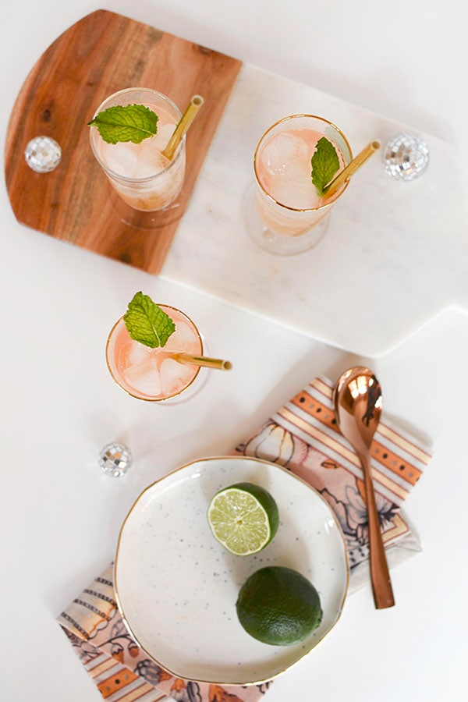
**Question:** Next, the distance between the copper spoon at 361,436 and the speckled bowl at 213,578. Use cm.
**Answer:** 14.9

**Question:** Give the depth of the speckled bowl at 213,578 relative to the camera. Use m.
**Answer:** 0.684

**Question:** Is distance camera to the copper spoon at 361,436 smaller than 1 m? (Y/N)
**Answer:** Y

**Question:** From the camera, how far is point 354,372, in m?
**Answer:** 0.681

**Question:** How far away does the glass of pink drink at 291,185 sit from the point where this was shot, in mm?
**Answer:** 632

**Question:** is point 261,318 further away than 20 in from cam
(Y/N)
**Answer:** Y

